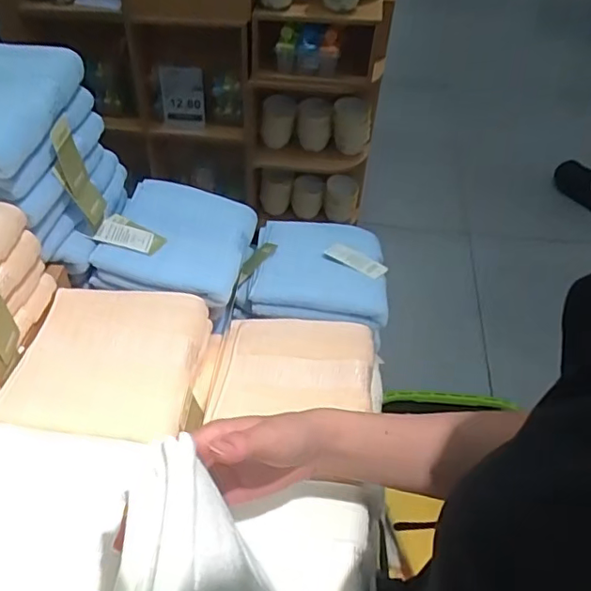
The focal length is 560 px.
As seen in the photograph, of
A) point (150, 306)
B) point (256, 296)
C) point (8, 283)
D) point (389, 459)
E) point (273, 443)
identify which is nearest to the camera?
point (273, 443)

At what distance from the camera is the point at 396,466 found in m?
0.429

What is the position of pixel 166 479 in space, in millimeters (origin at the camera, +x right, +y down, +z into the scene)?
(-62, 89, 262)

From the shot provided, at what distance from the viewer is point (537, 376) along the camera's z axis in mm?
2144

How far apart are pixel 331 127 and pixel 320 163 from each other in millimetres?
138

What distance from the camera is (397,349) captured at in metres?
2.212

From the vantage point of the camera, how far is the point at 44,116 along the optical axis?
527mm

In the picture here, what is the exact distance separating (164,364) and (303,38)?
1337 millimetres

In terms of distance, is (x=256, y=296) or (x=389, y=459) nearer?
(x=389, y=459)

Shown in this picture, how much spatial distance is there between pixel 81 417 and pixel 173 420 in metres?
0.079

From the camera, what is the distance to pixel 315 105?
1781 millimetres

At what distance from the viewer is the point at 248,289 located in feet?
2.290

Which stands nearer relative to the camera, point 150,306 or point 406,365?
point 150,306

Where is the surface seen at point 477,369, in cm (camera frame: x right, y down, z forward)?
(67.5, 28.2, 217.1)

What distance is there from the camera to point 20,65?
1.813 ft

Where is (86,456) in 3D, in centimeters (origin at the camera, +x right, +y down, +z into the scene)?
(-16.9, 13.0, 43.3)

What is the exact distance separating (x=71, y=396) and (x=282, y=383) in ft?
0.693

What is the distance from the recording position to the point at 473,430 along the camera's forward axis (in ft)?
1.486

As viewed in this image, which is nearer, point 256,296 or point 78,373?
point 78,373

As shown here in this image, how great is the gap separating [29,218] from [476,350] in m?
1.920

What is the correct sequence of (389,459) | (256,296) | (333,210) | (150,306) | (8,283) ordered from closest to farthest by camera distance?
(389,459) → (8,283) → (150,306) → (256,296) → (333,210)

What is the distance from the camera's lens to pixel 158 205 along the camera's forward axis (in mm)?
726

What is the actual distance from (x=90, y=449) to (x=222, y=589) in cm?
23.5
